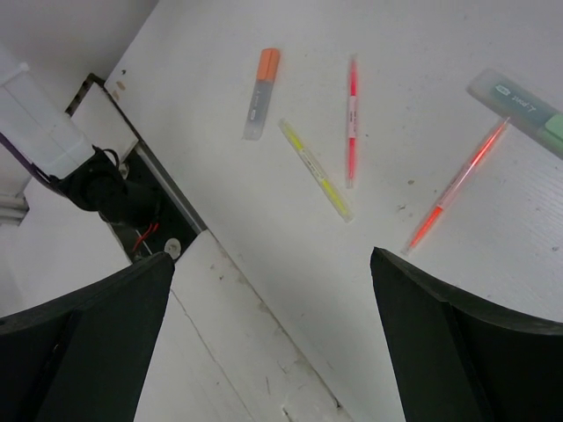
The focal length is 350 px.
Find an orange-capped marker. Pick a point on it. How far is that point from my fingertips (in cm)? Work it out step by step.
Where the fingertips would meet: at (270, 258), depth ≈ 14.9 cm
Orange-capped marker: at (270, 54), depth ≈ 43.6 cm
Forward = object depth − fingertip depth = 43.6 − 14.9 = 28.7 cm
Right of the fingertips ≈ -1.1 cm
Down from the fingertips ≈ -21.9 cm
Straight-line distance = √(forward² + right² + down²) = √(28.7² + (-1.1)² + (-21.9)²) = 36.1 cm
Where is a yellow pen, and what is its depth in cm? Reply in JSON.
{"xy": [337, 200], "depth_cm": 37.8}
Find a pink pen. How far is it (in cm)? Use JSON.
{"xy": [353, 101], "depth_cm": 38.0}
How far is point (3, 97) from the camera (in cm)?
30.3
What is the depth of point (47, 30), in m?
0.55
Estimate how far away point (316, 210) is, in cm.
38.8
